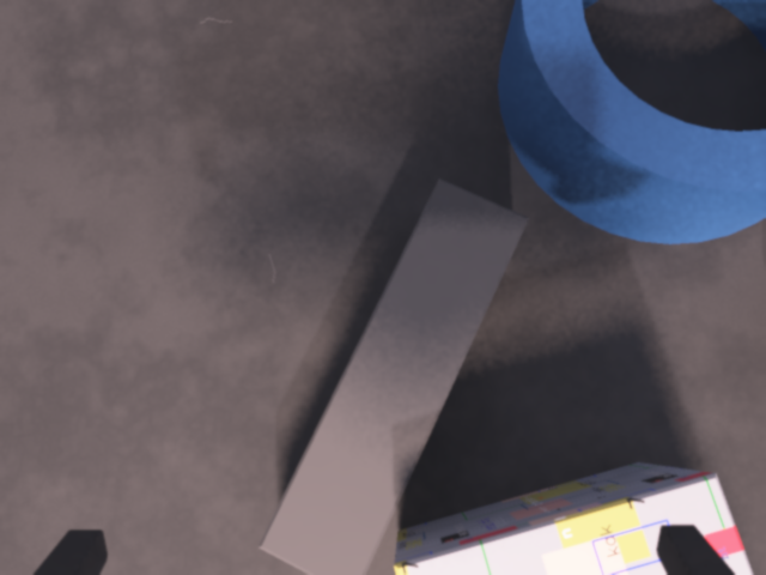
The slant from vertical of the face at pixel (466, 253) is 90°.
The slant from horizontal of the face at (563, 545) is 0°.
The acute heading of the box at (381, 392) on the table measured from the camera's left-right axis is 64°.
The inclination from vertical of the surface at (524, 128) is 0°.
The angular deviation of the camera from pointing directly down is 12°.
